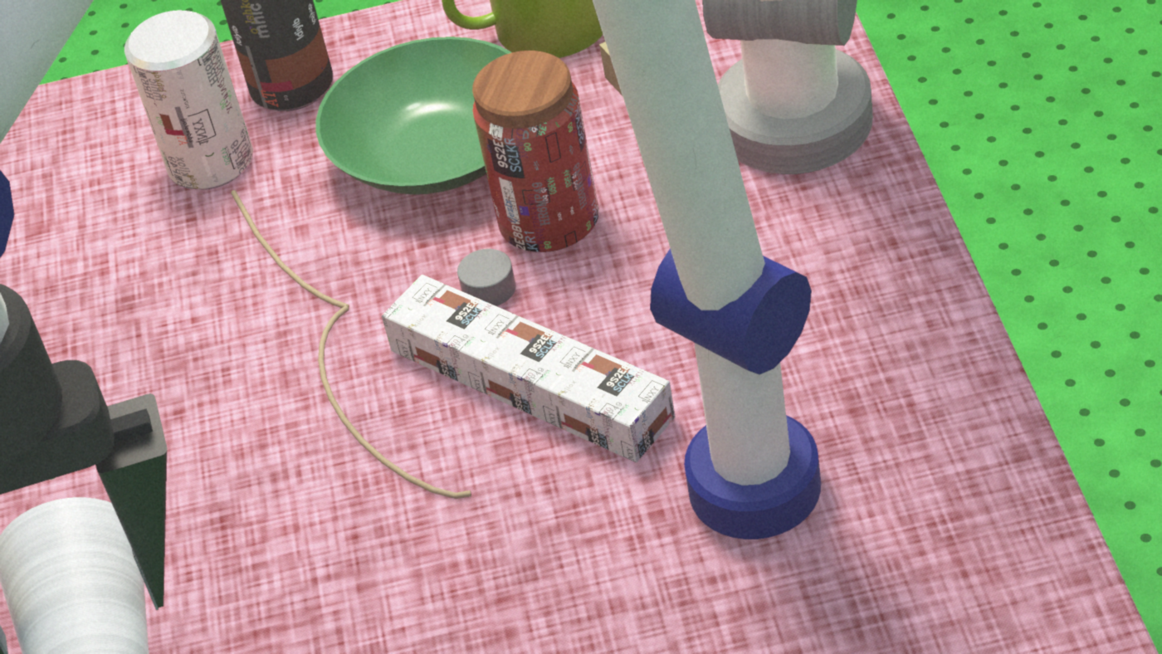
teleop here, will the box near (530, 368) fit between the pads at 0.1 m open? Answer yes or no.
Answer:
Yes.
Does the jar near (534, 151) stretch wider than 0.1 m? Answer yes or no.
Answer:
No.
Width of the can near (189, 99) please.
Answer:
~0.06 m.
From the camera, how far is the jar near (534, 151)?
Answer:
~1.54 m.
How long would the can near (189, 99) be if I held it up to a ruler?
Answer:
~0.13 m.
